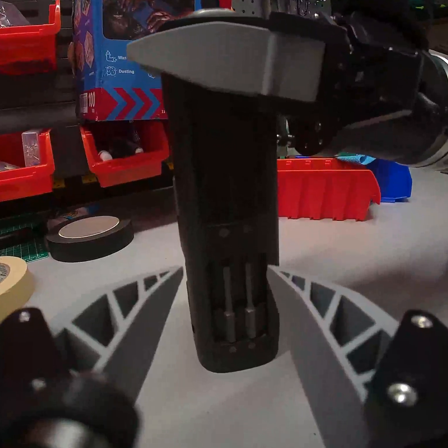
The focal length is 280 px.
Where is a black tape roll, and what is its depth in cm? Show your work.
Position in the image: (84, 239)
Edge pixels: (47, 248), (131, 227)
Size in the image = √((131 − 47)² + (248 − 227)²) = 87 px
Real size ≈ 10.6 cm
Distance from the camera = focal length × real size / size in the image = 280 × 10.6 / 87 = 34.1 cm
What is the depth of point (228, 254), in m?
0.149
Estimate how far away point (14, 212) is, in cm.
49.4
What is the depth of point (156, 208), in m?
0.503
